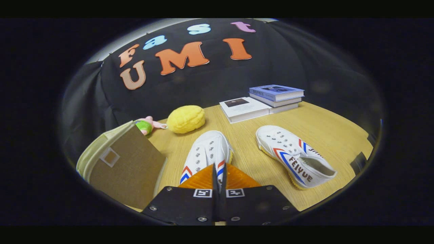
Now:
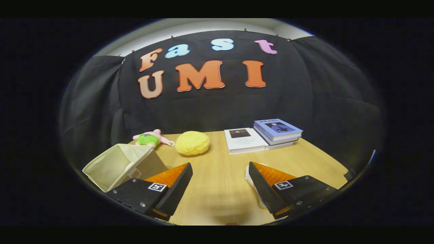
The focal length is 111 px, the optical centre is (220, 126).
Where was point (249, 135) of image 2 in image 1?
[246, 102]
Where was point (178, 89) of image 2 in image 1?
[162, 73]
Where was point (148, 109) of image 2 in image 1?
[136, 100]
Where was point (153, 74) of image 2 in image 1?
[134, 66]
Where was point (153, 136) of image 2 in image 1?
[143, 122]
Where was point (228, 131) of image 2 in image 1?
[223, 103]
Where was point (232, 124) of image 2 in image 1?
[227, 98]
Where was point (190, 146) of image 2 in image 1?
[182, 120]
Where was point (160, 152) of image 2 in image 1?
[154, 138]
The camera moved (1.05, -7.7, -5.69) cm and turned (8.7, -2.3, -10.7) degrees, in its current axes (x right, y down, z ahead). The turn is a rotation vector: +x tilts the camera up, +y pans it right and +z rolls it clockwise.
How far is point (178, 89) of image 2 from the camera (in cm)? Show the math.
In image 1: (162, 73)
Lens distortion: too large to triangulate
Depth ≈ 78.1 cm
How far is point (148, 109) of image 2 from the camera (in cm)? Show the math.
In image 1: (136, 100)
Lens distortion: too large to triangulate
Depth ≈ 83.1 cm
